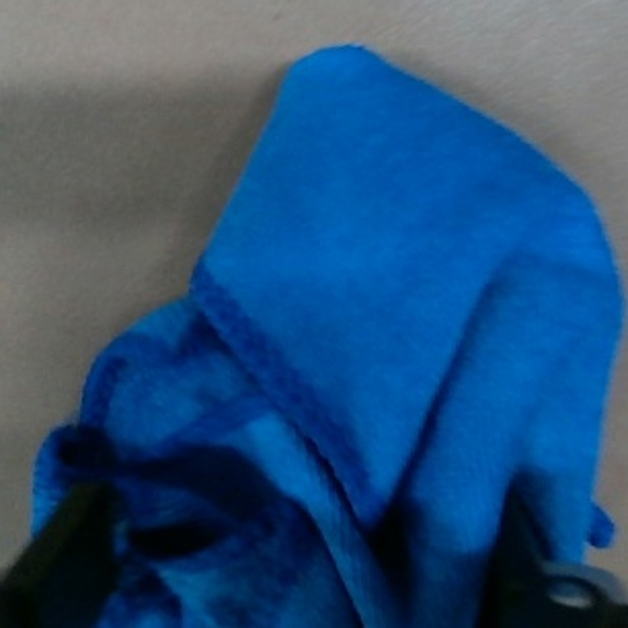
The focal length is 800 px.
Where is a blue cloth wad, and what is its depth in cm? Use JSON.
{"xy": [384, 351], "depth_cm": 12.3}
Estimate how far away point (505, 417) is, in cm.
12.1
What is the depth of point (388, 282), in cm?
12.5
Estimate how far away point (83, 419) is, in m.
0.142
